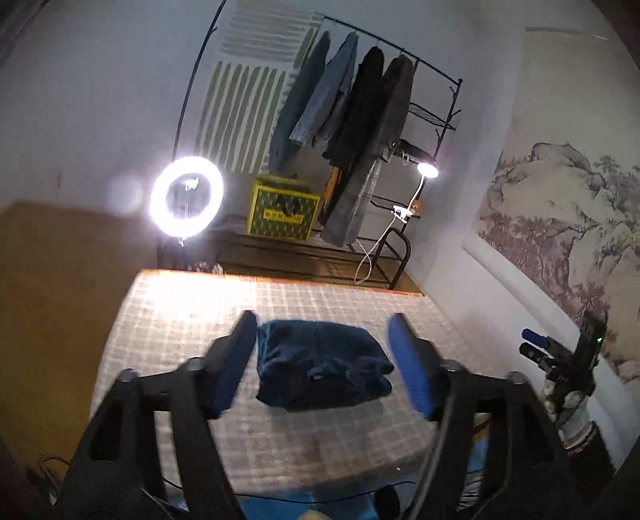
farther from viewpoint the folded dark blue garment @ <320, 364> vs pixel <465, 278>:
Pixel <465, 278>
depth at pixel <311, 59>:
80.5 centimetres
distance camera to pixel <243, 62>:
87.2 centimetres
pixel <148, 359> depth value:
46.3 centimetres
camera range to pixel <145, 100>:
91.3 centimetres
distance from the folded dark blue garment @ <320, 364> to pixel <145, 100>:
156.0 centimetres
